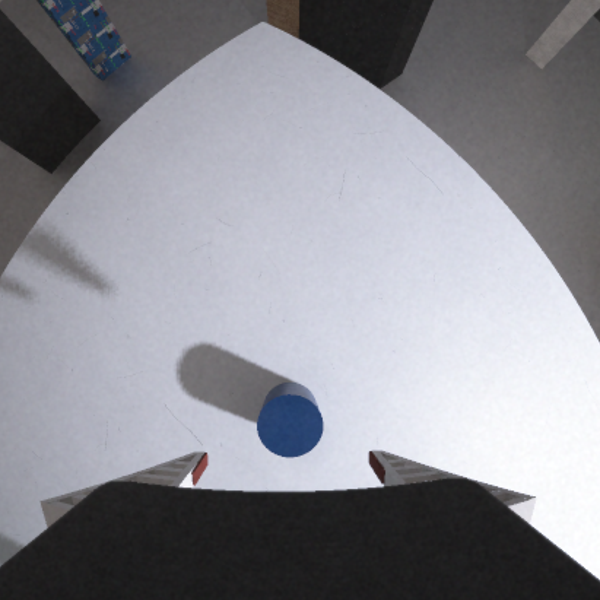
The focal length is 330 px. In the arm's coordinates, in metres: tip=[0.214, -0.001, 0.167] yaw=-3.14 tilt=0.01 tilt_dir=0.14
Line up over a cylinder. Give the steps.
Cylinder: pixel (289, 421)
Going straight down, the gripper lands at: (288, 413)
Offset right in the image ~ 0.001 m
Offset up in the image ~ -0.005 m
Image right, in the arm's axes = (cos(yaw), sin(yaw)) = (cos(-3.14), sin(-3.14)) = (-1.000, -0.002)
Image up, in the arm's axes = (-sin(yaw), cos(yaw)) = (0.002, -1.000)
Move = offset right * image right + offset up * image up = 0.001 * (-1.000, -0.002) + (-0.005) * (0.002, -1.000) = (-0.001, 0.005) m
Goal = tip + move = (0.214, -0.001) + (-0.001, 0.005) = (0.213, 0.004) m
Length of the move = sqrt((-0.001)**2 + 0.005**2) = 0.005 m
Lined up to begin with (within 0.02 m)? 0.005 < 0.02, so yes
